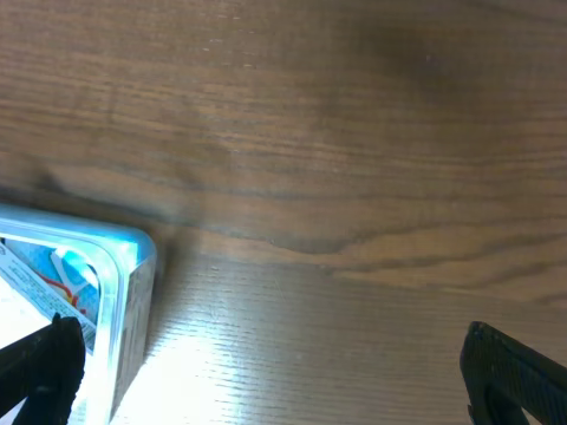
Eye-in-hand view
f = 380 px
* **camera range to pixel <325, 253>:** 0.269 meters.
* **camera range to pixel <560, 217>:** 0.270 meters.
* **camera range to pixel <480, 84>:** 0.262 meters.
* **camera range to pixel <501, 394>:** 0.083 meters.
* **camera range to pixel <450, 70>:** 0.261 meters.
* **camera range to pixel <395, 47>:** 0.259 meters.
